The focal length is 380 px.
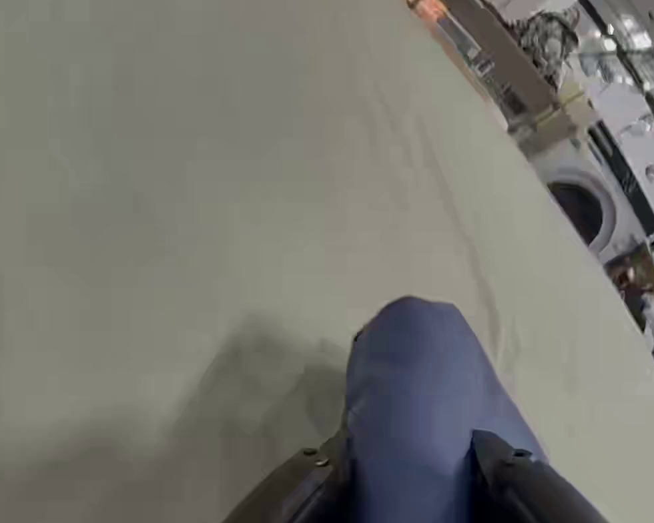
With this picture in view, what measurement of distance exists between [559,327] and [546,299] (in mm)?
43

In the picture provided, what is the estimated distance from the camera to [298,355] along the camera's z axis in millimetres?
184

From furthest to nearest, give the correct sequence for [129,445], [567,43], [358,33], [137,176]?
[567,43]
[358,33]
[137,176]
[129,445]

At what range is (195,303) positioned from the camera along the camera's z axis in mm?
164

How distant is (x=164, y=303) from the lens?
15.4 centimetres

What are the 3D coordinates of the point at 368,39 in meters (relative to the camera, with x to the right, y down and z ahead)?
(0.043, -0.298, 0.455)

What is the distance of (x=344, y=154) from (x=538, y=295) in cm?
32.2

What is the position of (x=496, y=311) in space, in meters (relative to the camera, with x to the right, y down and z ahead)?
(0.158, 0.047, 0.331)

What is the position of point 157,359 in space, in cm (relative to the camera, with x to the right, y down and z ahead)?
(-6.9, 3.8, 14.2)

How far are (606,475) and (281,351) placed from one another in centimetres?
46.5

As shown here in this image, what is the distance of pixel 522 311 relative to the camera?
376 millimetres

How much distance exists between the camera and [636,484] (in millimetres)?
398

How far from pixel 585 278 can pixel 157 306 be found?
2.797ft

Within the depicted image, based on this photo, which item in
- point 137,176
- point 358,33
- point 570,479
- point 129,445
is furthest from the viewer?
point 358,33

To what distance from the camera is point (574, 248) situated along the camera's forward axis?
30.28 inches

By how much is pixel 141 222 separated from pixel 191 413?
86mm

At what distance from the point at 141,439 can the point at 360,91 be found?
0.345 m

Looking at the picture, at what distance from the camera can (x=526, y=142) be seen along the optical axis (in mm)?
1447

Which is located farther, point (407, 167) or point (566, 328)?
point (566, 328)

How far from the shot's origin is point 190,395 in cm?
14.4

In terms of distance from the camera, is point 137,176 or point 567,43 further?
point 567,43

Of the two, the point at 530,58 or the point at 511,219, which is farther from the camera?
the point at 530,58

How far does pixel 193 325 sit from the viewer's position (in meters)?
0.159
